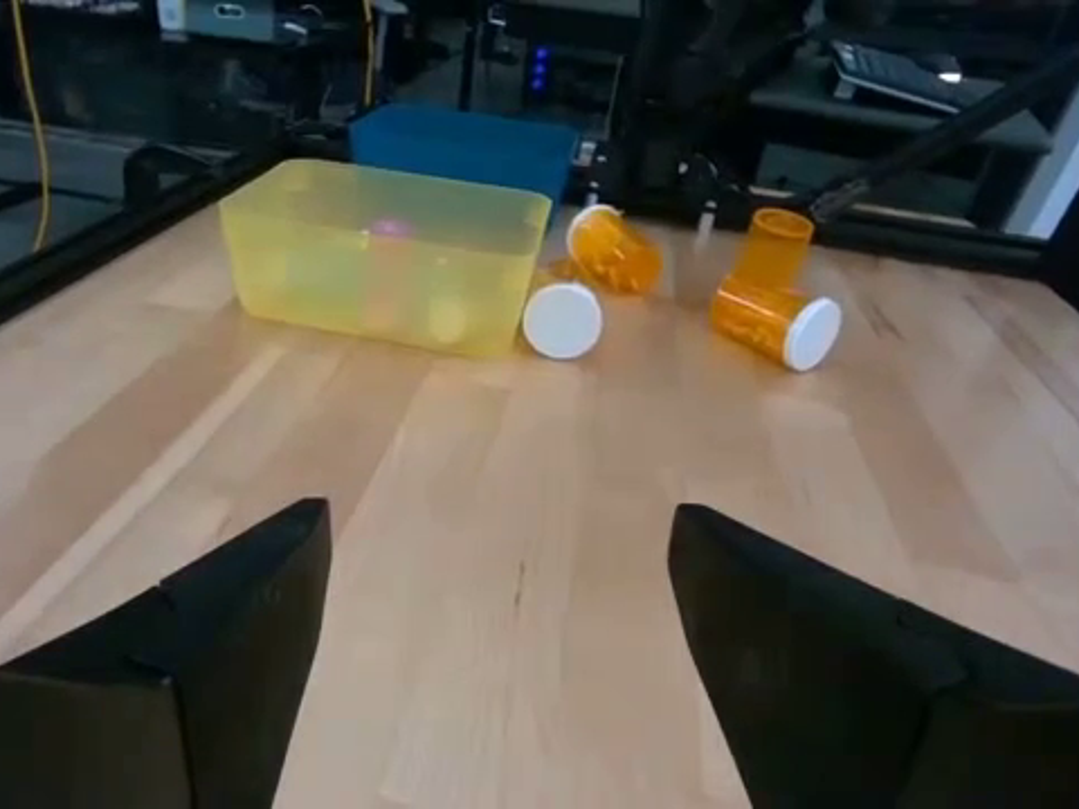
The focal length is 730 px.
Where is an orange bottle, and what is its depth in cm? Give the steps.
Position in the image: (617, 257)
Endpoints: (572, 221), (651, 290)
Span in the image = √((651 − 572)² + (290 − 221)²) = 105 px
Physical span ≈ 8.2 cm
Distance = focal length × physical span / span in the image = 730 × 8.2 / 105 = 57.0 cm
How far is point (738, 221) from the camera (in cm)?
71.3
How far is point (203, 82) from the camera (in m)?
3.27
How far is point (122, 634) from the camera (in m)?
0.07
